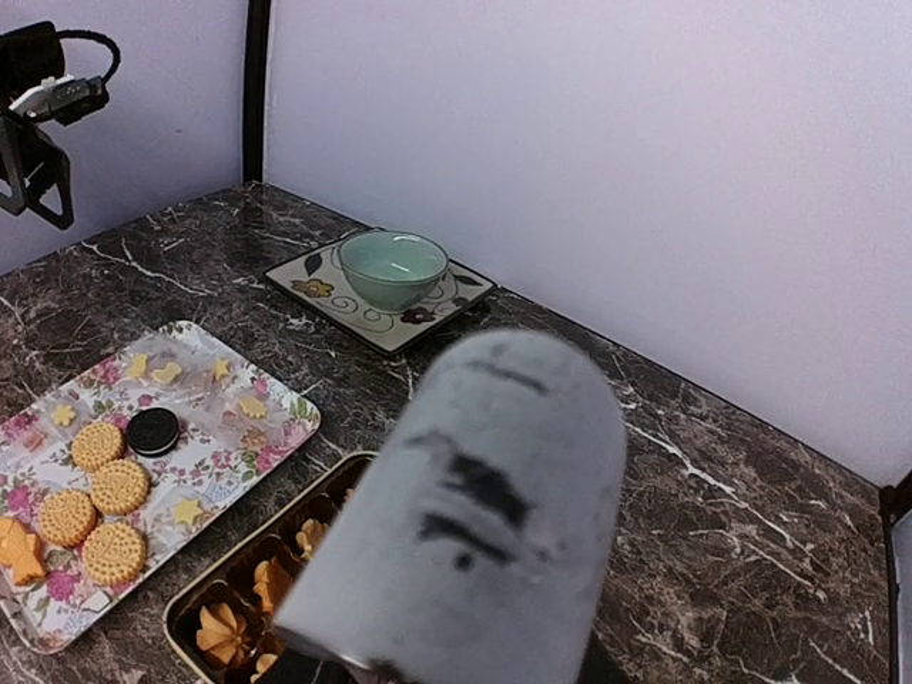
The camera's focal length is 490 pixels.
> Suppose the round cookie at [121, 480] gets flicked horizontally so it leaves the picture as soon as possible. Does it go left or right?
left
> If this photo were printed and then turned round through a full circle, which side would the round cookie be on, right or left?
left
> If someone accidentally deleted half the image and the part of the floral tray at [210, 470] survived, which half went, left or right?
right
